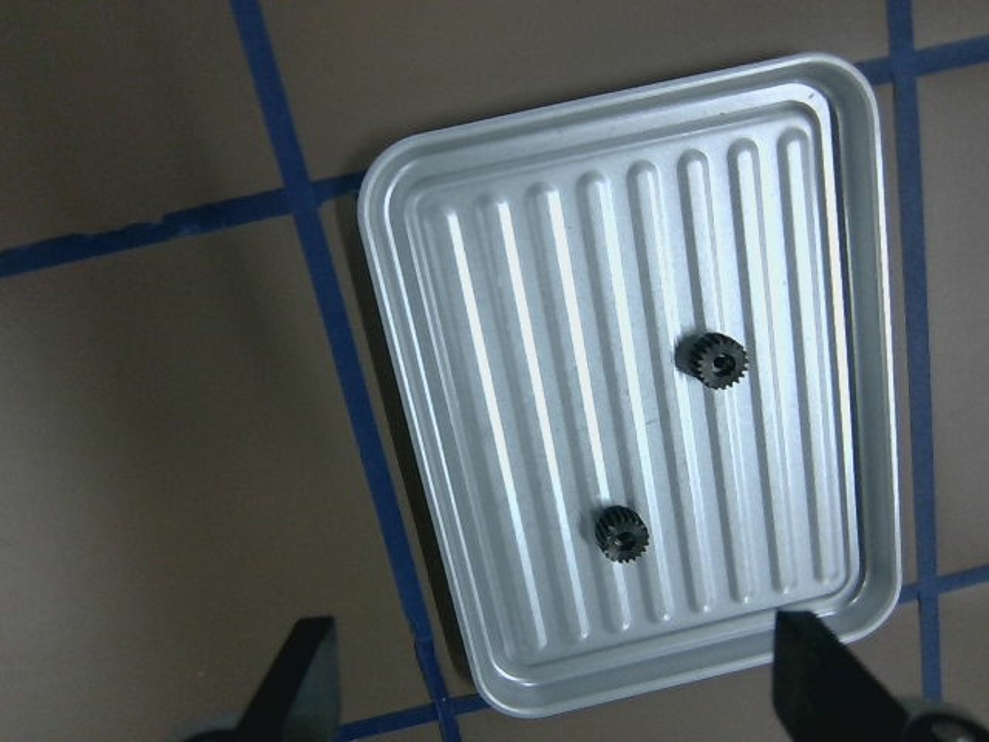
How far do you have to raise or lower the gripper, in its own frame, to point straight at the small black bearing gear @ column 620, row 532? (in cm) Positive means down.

2.4

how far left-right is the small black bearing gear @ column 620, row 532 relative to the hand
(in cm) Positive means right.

4.0

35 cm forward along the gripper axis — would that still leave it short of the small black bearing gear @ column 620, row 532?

No

